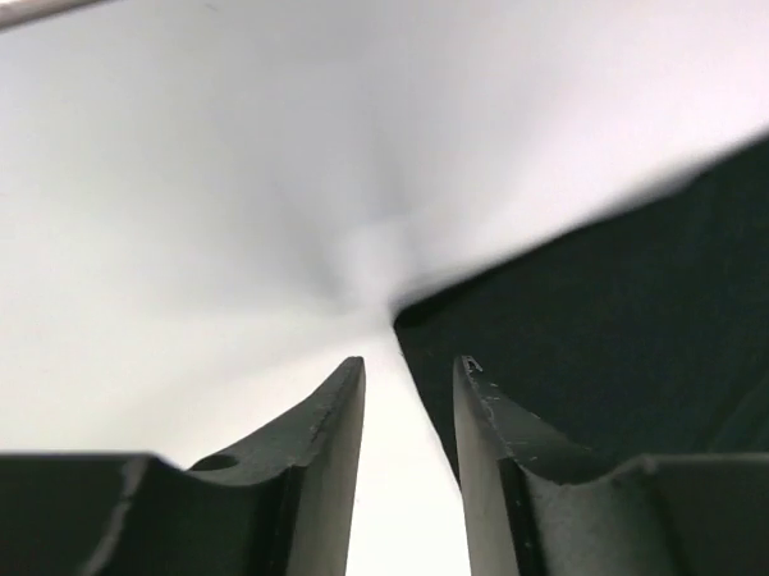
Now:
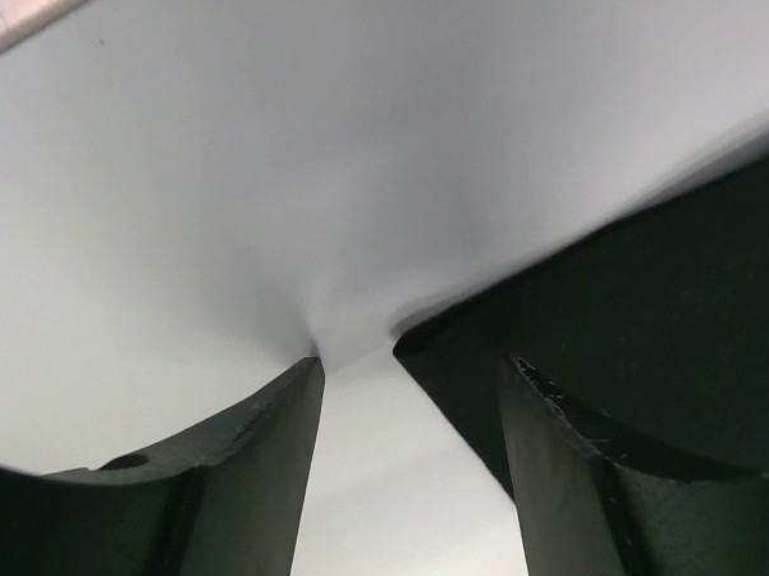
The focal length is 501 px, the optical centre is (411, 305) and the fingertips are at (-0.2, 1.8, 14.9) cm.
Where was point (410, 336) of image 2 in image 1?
[406, 314]
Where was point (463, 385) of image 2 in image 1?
[443, 368]
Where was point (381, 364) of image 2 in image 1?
[382, 339]
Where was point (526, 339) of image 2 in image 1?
[488, 334]
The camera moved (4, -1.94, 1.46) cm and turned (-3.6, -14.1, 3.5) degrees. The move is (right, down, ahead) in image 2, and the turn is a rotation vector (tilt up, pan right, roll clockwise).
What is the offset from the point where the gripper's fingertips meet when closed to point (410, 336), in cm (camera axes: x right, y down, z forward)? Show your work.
In image 1: (406, 314)
Lens distortion: small
With the camera's turn undone = (406, 314) rotated by (3.6, 14.1, -3.5) degrees = (531, 279)
Shift in x = 531 - 410 = 121 px
Pixels from centre = 531 - 411 = 120 px
Depth = (focal length * move right - pixels from centre * move ahead) / shift = (501 * 4 - 120 * 1.46) / 121 = (2004 - 175.2) / 121 = 1828.8 / 121 = 15.1 cm
Right of the camera = (x - centre x) * depth / focal length = (410 - 411) * 15.1 / 501 = 0.0 cm
Down from the camera = (y - centre y) * depth / focal length = (336 - 305) * 15.1 / 501 = 0.9 cm
From the fingertips = (right, down, depth) - fingertips = (0.0, 0.9, 15.1) - (-0.2, 1.8, 14.9) = (0.2, -0.9, 0.2) cm
Is that point where the fingertips would close? maybe
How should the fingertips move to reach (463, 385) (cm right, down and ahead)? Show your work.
In image 1: (443, 368)
Lens distortion: small
With the camera's turn undone = (443, 368) rotated by (3.6, 14.1, -3.5) degrees = (574, 332)
Shift in x = 574 - 463 = 111 px
Pixels from centre = 574 - 411 = 163 px
Depth = (focal length * move right - pixels from centre * move ahead) / shift = (501 * 4 - 163 * 1.46) / 111 = (2004 - 237.98) / 111 = 1766.02 / 111 = 15.9 cm
Right of the camera = (x - centre x) * depth / focal length = (463 - 411) * 15.9 / 501 = 1.7 cm
Down from the camera = (y - centre y) * depth / focal length = (385 - 305) * 15.9 / 501 = 2.5 cm
From the fingertips = (right, down, depth) - fingertips = (1.7, 2.5, 15.9) - (-0.2, 1.8, 14.9) = (1.9, 0.7, 1.0) cm
Is that point where the fingertips would close? maybe
